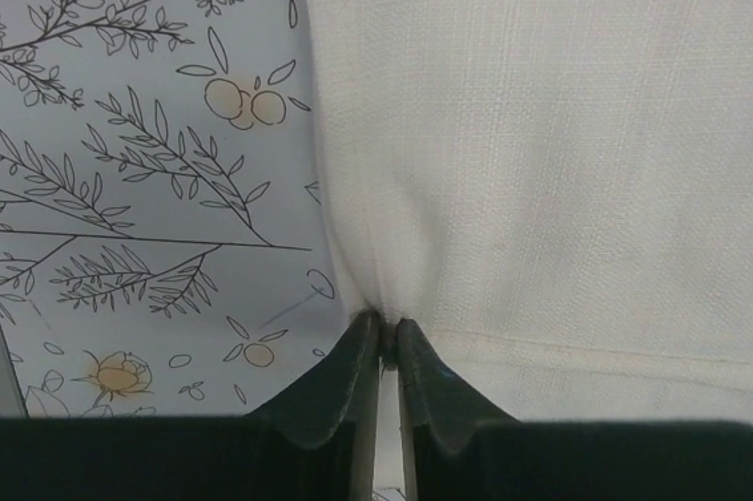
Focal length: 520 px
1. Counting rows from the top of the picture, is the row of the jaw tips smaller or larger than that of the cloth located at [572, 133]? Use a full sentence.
The row number is larger for the jaw tips.
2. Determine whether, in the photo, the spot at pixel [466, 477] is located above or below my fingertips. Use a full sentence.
In the photo, the spot at pixel [466, 477] is below the fingertips.
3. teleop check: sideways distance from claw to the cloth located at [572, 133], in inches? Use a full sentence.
Measured sideways from the fingers, the position of the cloth located at [572, 133] is 1.8 in to the right.
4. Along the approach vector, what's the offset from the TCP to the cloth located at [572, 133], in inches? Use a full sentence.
Ignoring sideways offset, the cloth located at [572, 133] is ahead of the fingertips along the approach axis by 0.9 in.
